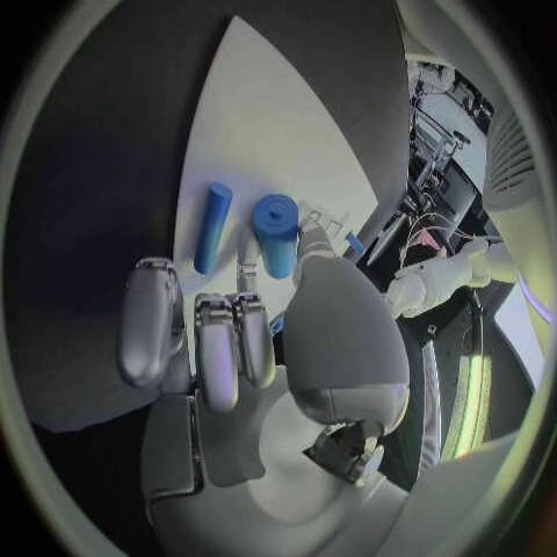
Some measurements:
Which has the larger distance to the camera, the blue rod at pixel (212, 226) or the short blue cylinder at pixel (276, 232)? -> the short blue cylinder
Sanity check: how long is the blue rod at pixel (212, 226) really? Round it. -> 5 centimeters
